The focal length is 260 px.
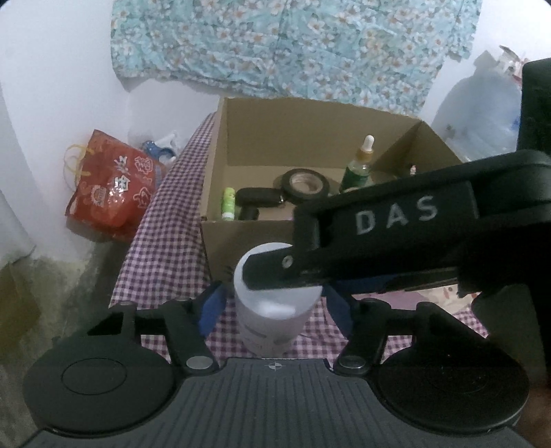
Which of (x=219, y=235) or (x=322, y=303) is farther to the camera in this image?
(x=322, y=303)

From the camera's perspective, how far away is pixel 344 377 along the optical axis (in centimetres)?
5.6

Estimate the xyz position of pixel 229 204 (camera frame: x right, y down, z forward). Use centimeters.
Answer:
(-5.5, -2.6, 29.6)

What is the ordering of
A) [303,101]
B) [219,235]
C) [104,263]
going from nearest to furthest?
[219,235] → [303,101] → [104,263]

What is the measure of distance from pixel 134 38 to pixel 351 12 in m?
0.759

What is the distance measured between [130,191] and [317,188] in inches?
21.04

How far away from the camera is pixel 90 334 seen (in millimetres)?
67

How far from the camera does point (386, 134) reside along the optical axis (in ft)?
1.142

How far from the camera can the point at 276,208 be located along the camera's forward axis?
315 millimetres

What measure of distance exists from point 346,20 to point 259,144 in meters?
0.674

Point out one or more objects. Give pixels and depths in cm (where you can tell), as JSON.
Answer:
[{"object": "cardboard box", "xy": [248, 238], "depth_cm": 17.2}, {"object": "large water bottle", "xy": [482, 103]}, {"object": "red bag", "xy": [110, 186], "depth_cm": 57.4}, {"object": "white cylindrical jar", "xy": [272, 309], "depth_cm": 12.1}, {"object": "checked cloth", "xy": [165, 193], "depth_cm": 32.2}]

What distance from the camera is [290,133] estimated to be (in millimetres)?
339

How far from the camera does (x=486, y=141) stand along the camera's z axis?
719 millimetres

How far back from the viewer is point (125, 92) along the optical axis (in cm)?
80.8

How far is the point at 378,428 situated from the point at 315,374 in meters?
0.023

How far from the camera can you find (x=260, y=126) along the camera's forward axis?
32.7cm

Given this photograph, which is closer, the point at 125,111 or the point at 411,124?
the point at 411,124

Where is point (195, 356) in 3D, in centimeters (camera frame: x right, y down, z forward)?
(-2.3, 3.6, 6.4)
